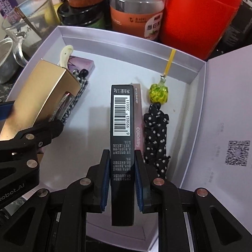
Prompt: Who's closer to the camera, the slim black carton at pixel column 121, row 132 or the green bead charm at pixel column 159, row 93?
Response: I'd say the slim black carton.

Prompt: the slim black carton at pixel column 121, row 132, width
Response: My estimate is 0.6 in.

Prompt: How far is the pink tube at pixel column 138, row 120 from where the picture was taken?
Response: It's about 6.7 in away.

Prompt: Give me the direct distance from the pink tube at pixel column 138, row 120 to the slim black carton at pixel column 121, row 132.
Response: About 2.7 in.

